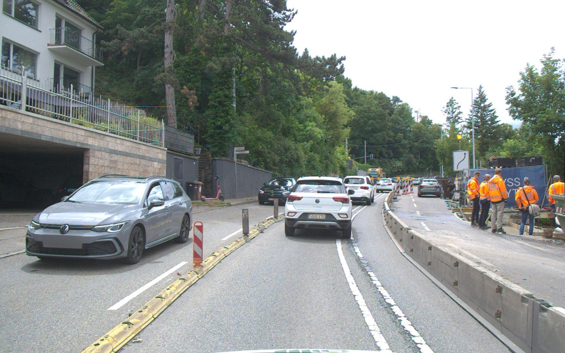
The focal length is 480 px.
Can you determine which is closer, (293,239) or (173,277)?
(173,277)

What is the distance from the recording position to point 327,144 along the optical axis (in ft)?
212

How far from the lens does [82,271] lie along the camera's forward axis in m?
7.63

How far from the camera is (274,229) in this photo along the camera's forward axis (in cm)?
1423

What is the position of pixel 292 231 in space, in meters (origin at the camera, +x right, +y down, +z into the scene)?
(0.13, 1.40, 12.07)

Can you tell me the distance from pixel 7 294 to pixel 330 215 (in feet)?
23.6

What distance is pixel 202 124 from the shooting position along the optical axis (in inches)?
1422

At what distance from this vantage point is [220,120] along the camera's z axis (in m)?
28.5

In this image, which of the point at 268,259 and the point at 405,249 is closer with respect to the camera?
the point at 268,259

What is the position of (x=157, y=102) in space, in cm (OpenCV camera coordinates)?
(-1049, -551, 3842)

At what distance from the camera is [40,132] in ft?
47.1

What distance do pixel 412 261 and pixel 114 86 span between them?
35.6 m

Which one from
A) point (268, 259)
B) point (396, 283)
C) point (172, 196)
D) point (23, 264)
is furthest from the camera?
point (172, 196)

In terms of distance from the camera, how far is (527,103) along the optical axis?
26495 mm

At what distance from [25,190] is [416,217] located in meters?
16.6

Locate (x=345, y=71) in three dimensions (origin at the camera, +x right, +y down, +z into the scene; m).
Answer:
(3.93, -6.59, 32.25)

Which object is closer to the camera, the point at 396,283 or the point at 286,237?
the point at 396,283

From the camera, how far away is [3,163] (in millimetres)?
22581

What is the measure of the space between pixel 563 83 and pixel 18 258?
26.4 meters

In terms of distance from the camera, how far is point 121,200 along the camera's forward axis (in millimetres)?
10484

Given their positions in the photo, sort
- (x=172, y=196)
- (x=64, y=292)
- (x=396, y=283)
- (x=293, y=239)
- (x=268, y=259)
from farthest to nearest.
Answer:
(x=293, y=239) > (x=172, y=196) > (x=268, y=259) > (x=396, y=283) > (x=64, y=292)

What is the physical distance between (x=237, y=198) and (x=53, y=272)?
2049cm

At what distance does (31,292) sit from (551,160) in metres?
26.2
